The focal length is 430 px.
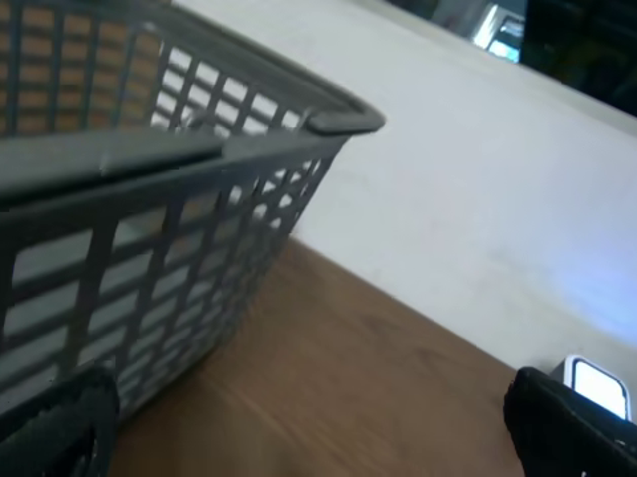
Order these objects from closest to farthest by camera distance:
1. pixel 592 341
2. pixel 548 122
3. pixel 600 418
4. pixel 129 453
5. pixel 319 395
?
pixel 600 418 < pixel 129 453 < pixel 319 395 < pixel 548 122 < pixel 592 341

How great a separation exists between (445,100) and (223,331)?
42.4 centimetres

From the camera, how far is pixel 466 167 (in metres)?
0.600

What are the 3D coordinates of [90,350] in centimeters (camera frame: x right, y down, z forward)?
(-10.2, 5.0, 19.1)

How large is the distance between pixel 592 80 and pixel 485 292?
0.316 m

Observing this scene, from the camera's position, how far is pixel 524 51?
574 millimetres

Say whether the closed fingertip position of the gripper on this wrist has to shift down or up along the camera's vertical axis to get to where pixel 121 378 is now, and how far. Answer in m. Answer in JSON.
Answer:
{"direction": "down", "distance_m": 0.045}

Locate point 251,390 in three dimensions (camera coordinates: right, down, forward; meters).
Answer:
(-0.066, 0.149, 0.420)

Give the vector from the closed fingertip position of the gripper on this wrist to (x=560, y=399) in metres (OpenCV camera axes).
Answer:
(0.046, -0.005, -0.018)

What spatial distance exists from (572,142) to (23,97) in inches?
24.03

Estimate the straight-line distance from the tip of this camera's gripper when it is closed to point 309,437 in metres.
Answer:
0.343

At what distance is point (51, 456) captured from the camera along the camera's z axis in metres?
0.072

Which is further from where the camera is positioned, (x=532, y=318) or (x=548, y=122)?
(x=532, y=318)

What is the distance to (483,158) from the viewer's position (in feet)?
1.934

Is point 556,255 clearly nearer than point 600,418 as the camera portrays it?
No

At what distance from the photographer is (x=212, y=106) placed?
1.369 ft

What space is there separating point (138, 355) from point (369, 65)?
19.98 inches

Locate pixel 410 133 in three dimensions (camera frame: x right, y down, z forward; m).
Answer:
(0.130, -0.149, 0.611)

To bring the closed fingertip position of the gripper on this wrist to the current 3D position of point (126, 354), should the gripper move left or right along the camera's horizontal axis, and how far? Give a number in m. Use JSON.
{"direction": "left", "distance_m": 0.099}

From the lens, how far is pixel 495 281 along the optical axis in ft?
2.083

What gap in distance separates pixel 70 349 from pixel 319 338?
0.378 meters

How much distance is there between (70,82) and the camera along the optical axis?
0.397 m

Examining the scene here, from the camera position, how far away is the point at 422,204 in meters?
0.635

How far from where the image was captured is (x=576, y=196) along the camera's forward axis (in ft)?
1.862

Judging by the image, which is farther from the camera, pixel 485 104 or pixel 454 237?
pixel 454 237

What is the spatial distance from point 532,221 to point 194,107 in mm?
462

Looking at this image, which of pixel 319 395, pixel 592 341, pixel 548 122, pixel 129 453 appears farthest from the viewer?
pixel 592 341
